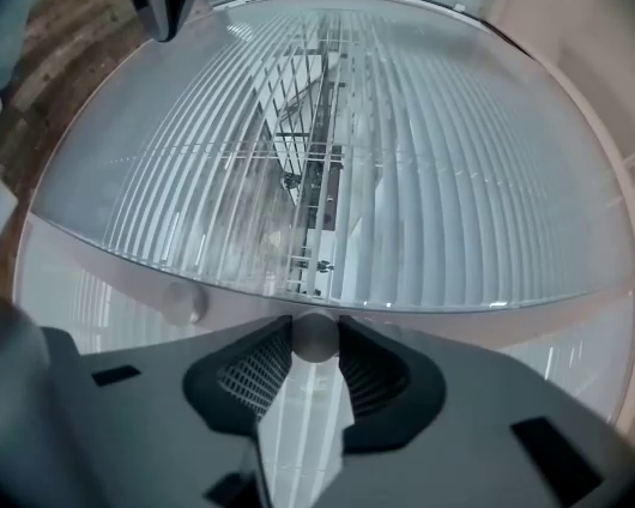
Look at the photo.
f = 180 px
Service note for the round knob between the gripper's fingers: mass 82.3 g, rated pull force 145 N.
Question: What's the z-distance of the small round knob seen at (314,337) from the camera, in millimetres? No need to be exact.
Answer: 117 mm

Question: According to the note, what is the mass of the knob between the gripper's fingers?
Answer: 82.3 g

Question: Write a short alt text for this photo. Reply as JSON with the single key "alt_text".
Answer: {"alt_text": "Wrist-camera view of a two-fingered gripper at a round knob on a glossy white surface that reflects window blinds"}

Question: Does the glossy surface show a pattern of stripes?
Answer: Yes, it does

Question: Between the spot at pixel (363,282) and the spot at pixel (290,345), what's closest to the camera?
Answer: the spot at pixel (290,345)

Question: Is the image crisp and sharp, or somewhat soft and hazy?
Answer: Somewhat soft and hazy

